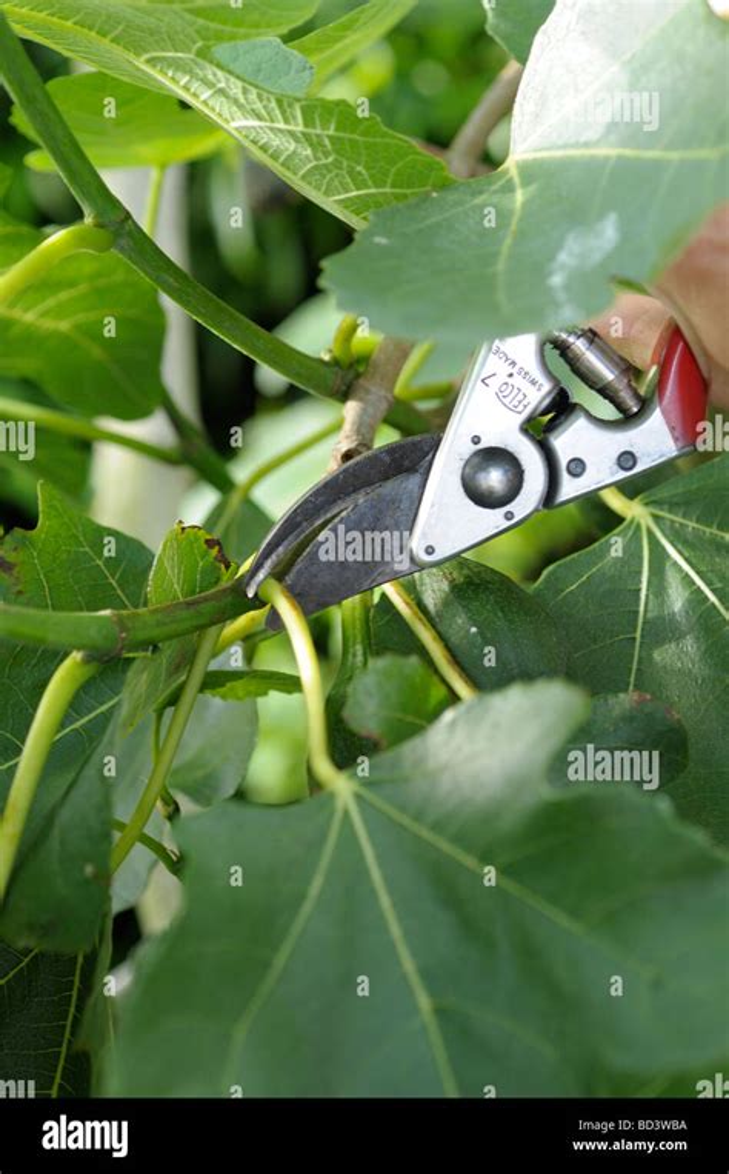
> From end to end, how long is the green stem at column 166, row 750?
I'd say 6.1 cm.
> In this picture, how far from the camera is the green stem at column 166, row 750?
Maybe 49.9 cm.
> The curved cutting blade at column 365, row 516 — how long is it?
I'd say 5.9 cm.
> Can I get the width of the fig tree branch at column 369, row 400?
roughly 1.2 cm
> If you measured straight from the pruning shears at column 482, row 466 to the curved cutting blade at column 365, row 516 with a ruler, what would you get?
Estimated: 3.1 cm.
